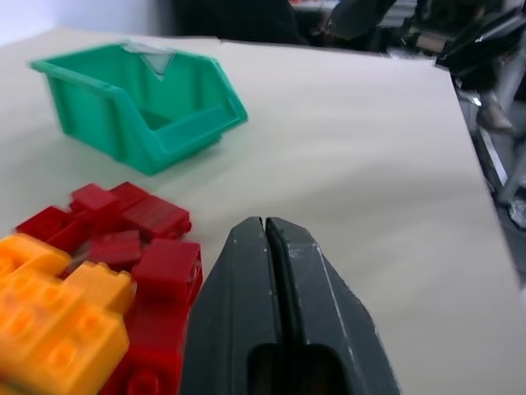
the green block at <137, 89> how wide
162 mm
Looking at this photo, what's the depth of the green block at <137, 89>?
398 mm
